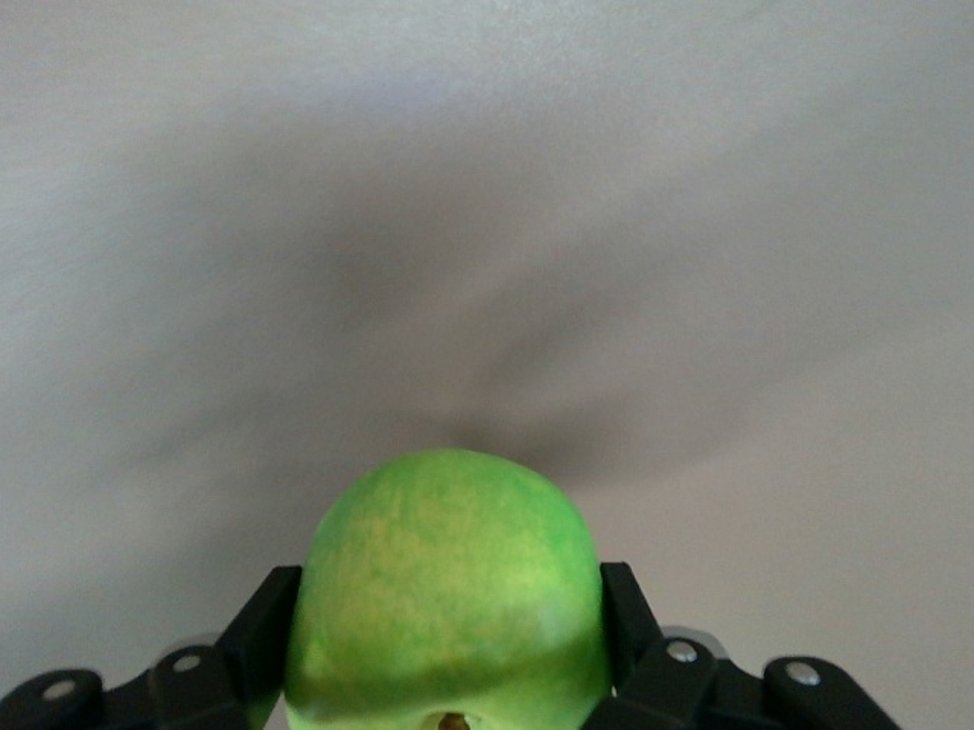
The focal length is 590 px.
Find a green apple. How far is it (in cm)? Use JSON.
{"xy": [448, 612], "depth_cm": 12.0}
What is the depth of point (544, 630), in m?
0.123
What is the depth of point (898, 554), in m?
0.264
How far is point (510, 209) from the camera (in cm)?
17.9
